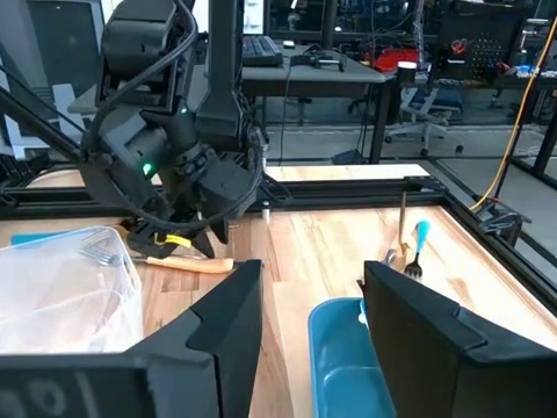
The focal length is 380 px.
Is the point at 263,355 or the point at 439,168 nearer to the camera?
the point at 263,355

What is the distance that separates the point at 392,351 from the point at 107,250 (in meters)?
0.484

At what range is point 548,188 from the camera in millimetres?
2717

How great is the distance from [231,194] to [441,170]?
9.364ft

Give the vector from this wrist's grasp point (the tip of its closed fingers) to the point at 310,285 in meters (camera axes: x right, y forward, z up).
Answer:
(0.027, 0.351, -0.074)

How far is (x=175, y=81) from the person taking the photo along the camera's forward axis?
0.327 m

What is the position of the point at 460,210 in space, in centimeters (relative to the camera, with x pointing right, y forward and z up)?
(29.6, 61.1, -0.3)

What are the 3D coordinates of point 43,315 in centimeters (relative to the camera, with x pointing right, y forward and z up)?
(-24.8, 39.7, -11.2)

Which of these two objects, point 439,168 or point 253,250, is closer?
point 253,250

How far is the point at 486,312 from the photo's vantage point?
427mm

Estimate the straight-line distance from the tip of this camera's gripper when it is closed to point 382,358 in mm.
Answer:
29

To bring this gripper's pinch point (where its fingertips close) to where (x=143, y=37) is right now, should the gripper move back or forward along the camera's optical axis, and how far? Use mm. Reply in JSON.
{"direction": "forward", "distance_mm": 201}

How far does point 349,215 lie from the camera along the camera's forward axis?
1.998 ft

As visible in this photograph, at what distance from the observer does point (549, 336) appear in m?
0.398

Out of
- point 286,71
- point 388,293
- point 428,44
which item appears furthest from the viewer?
point 428,44

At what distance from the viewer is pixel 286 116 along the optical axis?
3539 mm

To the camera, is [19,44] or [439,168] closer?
[19,44]

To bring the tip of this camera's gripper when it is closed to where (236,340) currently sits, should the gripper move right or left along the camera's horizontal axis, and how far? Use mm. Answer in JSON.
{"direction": "left", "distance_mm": 19}

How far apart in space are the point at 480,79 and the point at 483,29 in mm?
259

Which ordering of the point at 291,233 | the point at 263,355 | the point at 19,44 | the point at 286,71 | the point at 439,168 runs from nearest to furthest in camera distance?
1. the point at 263,355
2. the point at 291,233
3. the point at 286,71
4. the point at 19,44
5. the point at 439,168

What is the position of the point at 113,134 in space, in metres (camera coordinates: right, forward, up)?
(-0.131, 0.299, 0.059)

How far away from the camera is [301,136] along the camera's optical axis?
3.425 metres

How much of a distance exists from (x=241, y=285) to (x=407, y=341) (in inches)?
1.47

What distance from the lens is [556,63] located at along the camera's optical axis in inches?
93.04

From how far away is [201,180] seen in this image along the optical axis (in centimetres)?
39.1

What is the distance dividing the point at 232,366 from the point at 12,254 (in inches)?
20.79

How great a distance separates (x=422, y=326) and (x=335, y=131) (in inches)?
141.35
